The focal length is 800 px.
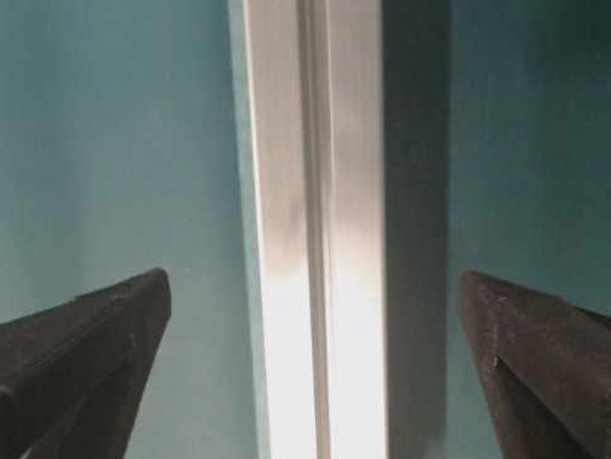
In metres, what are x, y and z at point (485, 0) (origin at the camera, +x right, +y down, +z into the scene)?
(0.049, -0.062, 0.218)

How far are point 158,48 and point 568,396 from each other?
167 mm

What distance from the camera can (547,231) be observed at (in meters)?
0.23

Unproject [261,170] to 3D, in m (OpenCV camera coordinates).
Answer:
(-0.010, -0.013, 0.176)

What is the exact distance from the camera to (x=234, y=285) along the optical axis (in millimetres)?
250

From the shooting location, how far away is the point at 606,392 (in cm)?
8.8

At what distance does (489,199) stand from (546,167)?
18 mm

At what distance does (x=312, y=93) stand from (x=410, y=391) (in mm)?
121

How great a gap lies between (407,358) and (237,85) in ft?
0.33

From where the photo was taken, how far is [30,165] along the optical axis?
243mm

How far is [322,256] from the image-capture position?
18.3cm

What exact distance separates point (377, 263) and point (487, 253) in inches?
2.77

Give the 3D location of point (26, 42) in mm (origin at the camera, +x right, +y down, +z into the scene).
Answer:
(-80, -54, 231)

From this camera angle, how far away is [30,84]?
235mm

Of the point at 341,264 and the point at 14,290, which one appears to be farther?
the point at 14,290

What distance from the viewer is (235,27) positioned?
226 millimetres

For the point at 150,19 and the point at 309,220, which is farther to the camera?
the point at 150,19

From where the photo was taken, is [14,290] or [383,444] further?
[14,290]

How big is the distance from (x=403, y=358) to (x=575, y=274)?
0.191 ft

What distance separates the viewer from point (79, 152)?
240 mm

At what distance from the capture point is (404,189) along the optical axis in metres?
0.23
